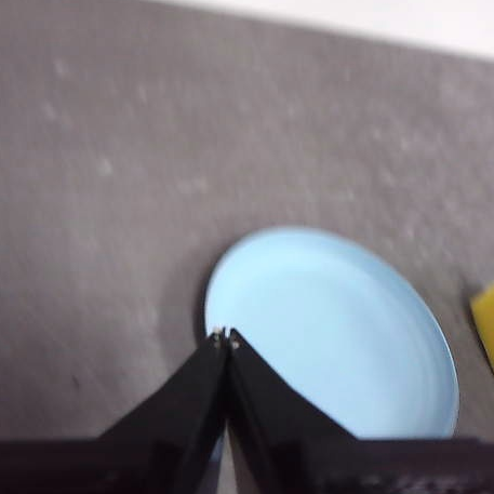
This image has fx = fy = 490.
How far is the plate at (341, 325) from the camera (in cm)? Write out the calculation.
Real span: about 20.9 cm
Opposite edges: (230, 249), (458, 410)
Span in the image = sqrt((458 - 230)^2 + (410 - 249)^2) = 279 px
Depth = focal length * real span / span in the image = 490 * 20.9 / 279 = 36.7 cm
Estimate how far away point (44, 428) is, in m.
0.285
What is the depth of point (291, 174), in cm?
51.8
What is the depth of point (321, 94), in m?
0.647
